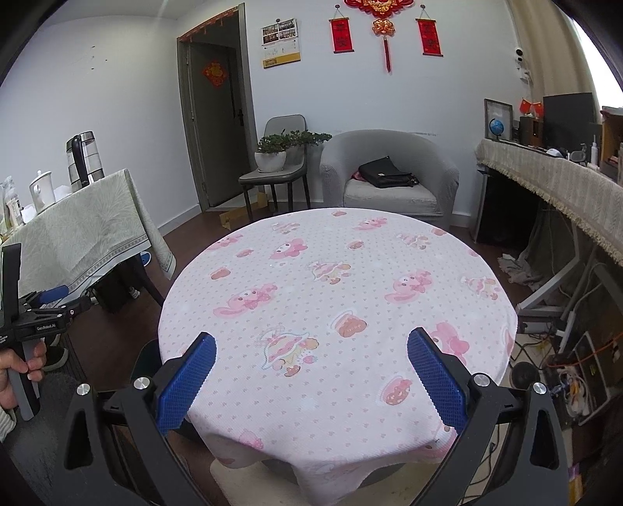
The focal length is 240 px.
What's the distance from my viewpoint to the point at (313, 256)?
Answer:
Estimated at 36.5 centimetres.
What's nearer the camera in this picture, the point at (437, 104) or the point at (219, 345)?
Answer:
Closer: the point at (219, 345)
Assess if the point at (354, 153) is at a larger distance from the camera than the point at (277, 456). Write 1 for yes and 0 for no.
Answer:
1
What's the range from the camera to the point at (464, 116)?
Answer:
The depth is 115.6 centimetres.
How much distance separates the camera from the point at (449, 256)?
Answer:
32.9 centimetres, roughly.
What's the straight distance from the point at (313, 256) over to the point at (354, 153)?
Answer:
Roughly 128.0 centimetres.
